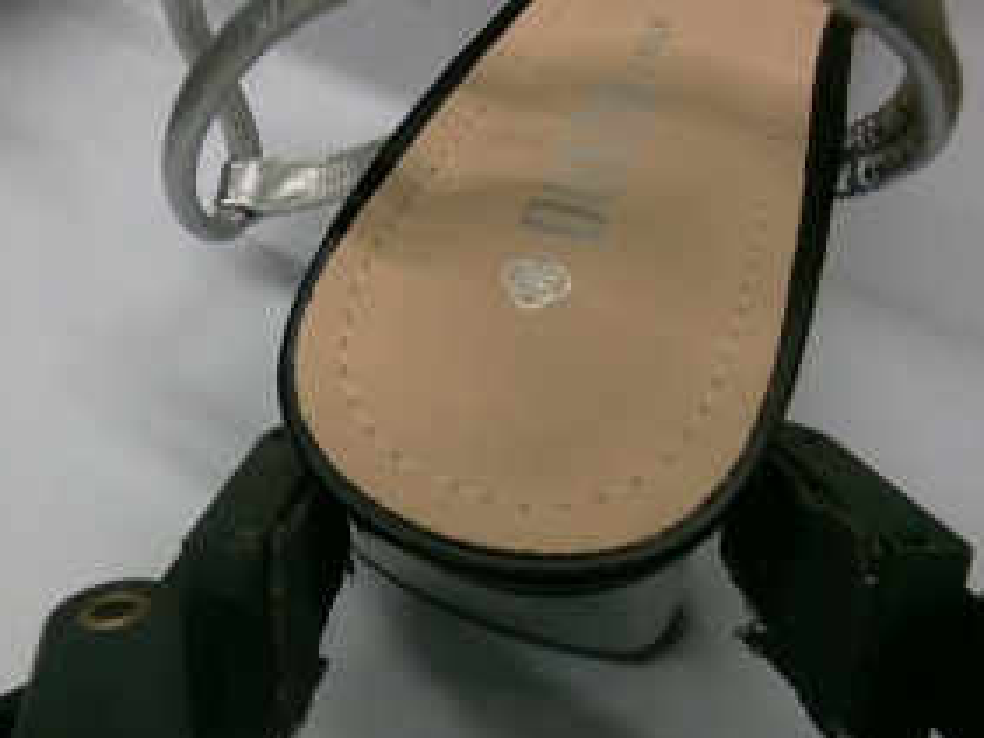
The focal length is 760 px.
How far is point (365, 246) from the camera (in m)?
0.087
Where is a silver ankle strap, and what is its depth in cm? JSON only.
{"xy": [898, 138], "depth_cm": 9.1}
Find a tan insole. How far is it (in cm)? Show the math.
Pixel: (541, 327)
Edges: (347, 232), (784, 294)
Span in pixels = sqrt((784 - 347)^2 + (294 - 232)^2) = 441 px
True span ≈ 4.9 cm
Depth = focal length * true span / span in pixels = 760 * 4.9 / 441 = 8.4 cm
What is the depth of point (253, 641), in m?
0.068
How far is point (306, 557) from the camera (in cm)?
7.6
